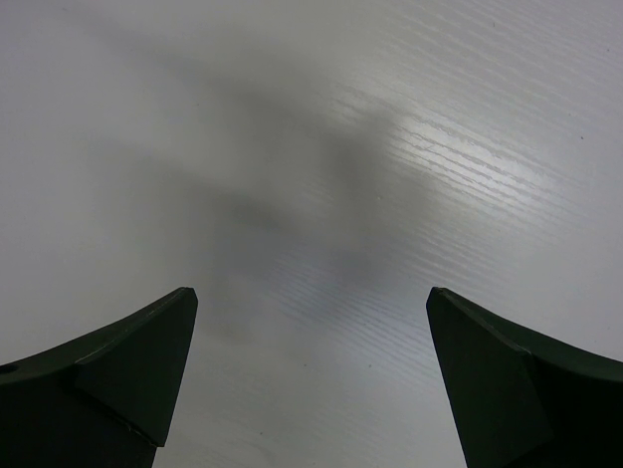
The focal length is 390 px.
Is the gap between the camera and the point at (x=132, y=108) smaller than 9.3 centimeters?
No.
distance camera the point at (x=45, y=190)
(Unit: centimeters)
22.5 centimeters.
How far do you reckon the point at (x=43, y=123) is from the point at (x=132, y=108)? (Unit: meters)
About 0.054 meters apart.
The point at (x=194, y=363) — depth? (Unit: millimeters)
Around 238 millimeters.
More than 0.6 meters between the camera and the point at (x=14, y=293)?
No.
